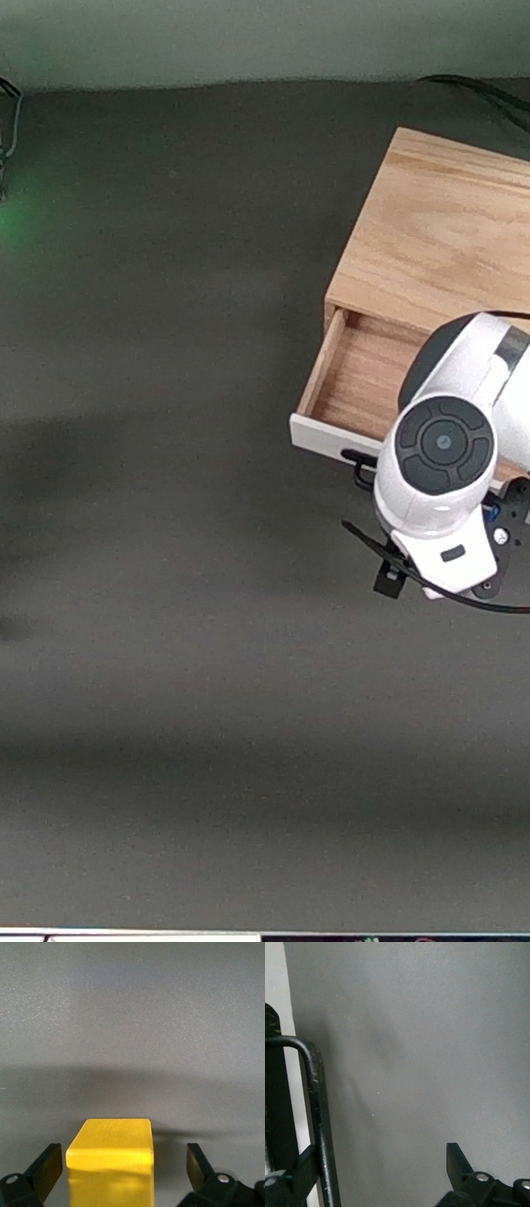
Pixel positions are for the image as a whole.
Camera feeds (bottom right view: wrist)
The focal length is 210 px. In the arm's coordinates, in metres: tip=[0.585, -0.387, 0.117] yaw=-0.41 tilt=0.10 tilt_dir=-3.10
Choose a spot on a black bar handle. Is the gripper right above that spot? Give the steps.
Black bar handle: pixel (318, 1124)
Going straight down, the gripper lands at: (399, 1110)
Error right in the picture ≈ -0.037 m
Error up in the picture ≈ 0.036 m (measured parallel to the ground, though from here the point appears below the landing spot)
Picture right, in the arm's axes = (cos(yaw), sin(yaw)) = (cos(-0.41), sin(-0.41)) = (0.917, -0.399)
Picture up, in the arm's axes = (-sin(yaw), cos(yaw)) = (0.399, 0.917)
Move = error right × picture right + error up × picture up = -0.037 × (0.917, -0.399) + 0.036 × (0.399, 0.917) = (-0.020, 0.048) m
Goal = tip + move = (0.585, -0.387) + (-0.020, 0.048) = (0.565, -0.339) m
Distance to move = √((-0.020)² + 0.048²) = 0.052 m
Lined up (within 0.02 m)? 0.052 ≥ 0.02, so no
